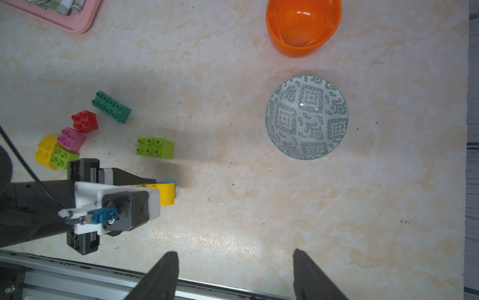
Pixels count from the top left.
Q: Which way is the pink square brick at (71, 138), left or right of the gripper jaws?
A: left
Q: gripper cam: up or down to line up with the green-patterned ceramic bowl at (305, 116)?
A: up
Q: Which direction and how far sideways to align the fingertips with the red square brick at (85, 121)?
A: 288 mm left
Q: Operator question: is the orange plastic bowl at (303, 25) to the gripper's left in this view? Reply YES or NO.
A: NO
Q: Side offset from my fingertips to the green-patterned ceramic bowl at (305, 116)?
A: 112 mm right
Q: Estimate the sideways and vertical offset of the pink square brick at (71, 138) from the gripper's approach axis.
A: 317 mm left and 22 mm down
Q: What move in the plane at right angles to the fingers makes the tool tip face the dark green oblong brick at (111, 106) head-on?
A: 238 mm left and 29 mm up
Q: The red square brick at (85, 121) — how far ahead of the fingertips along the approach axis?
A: 248 mm
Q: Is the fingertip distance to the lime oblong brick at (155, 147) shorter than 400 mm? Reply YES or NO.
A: YES
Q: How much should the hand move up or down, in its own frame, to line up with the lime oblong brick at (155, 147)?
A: 26 mm down
